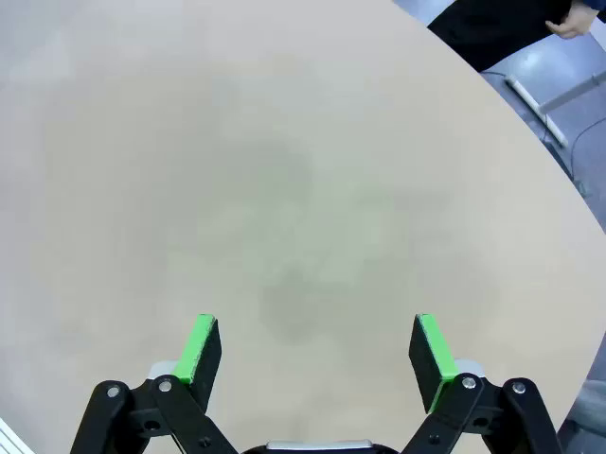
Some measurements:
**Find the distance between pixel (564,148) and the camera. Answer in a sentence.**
Pixel (564,148) sits about 148.4 cm away.

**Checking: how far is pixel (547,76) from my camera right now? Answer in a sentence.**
I'd estimate 154.6 cm.

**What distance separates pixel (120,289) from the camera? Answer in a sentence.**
Its depth is about 23.7 cm.

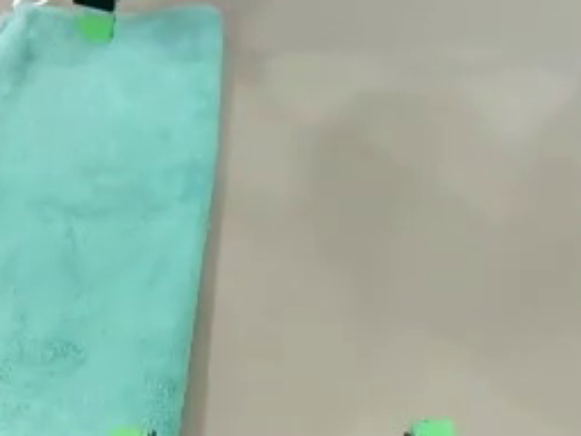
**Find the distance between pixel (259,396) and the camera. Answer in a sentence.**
Pixel (259,396) sits about 41.5 cm away.

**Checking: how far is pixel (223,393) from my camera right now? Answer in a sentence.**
I'd estimate 41.5 cm.

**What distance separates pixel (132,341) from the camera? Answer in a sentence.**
Its depth is about 42.7 cm.

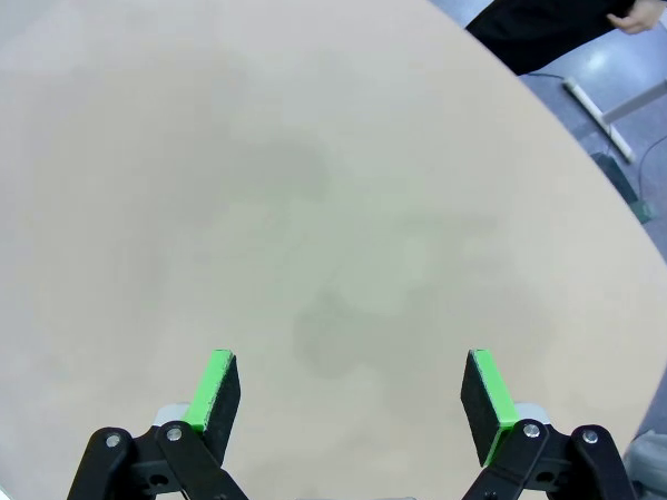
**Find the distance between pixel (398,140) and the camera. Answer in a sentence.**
Pixel (398,140) sits about 31.2 cm away.

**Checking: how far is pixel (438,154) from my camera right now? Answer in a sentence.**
I'd estimate 31.7 cm.

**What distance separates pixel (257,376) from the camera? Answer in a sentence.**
Its depth is about 26.8 cm.

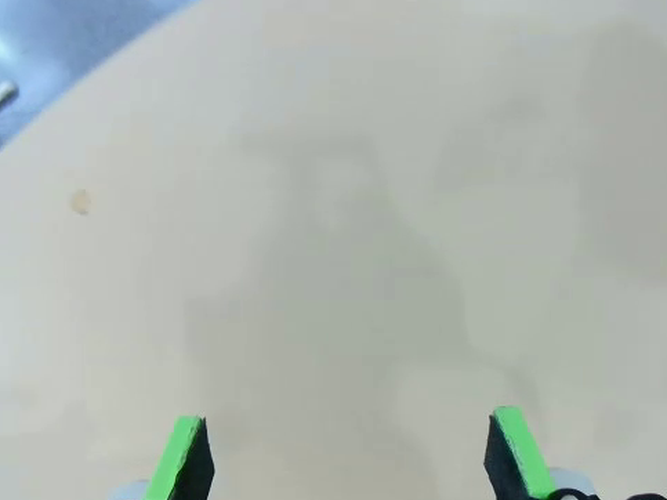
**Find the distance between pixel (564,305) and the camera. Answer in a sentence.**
Pixel (564,305) sits about 26.6 cm away.

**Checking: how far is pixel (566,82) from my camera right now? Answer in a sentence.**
I'd estimate 29.4 cm.

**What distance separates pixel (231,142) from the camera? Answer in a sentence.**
Its depth is about 31.6 cm.

